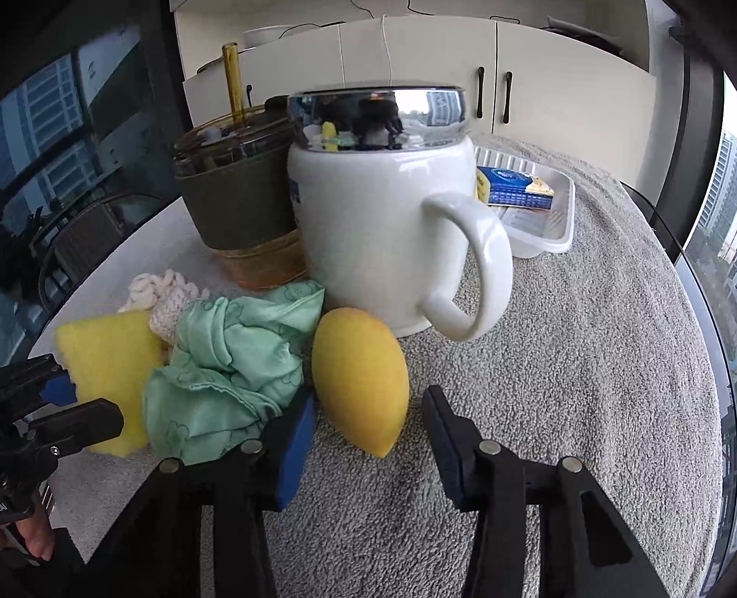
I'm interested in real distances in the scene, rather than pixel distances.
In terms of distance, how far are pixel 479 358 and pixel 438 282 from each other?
0.047 m

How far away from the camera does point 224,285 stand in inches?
7.78

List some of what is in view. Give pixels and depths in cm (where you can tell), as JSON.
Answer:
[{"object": "white tray", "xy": [551, 237]}, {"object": "lidded white mug", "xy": [382, 227], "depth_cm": 10.4}, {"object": "yellow egg-shaped soft fruit", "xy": [360, 379], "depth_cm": 9.9}, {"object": "green cloth", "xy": [225, 359], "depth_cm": 9.7}, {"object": "amber glass tumbler", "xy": [235, 205]}]

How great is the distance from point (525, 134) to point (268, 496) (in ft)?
2.428

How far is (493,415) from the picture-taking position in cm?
11.9

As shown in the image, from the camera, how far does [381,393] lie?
98 millimetres

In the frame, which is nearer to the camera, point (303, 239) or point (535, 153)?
point (303, 239)

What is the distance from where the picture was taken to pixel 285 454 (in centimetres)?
7.3

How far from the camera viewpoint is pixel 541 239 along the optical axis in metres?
0.158

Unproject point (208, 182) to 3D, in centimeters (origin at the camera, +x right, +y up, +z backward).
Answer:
(-8.1, 6.1, -12.3)

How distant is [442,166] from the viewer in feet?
0.307

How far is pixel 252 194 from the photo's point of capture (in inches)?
5.26

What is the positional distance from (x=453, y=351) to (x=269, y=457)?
10.4 centimetres

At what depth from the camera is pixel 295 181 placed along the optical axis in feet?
0.358

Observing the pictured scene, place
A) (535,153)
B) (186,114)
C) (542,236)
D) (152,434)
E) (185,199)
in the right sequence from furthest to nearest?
1. (186,114)
2. (535,153)
3. (542,236)
4. (185,199)
5. (152,434)

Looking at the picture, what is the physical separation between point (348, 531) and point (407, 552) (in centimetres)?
2.5

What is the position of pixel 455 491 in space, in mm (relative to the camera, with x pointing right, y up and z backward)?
(24, -53, -64)

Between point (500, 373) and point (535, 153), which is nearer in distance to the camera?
point (500, 373)
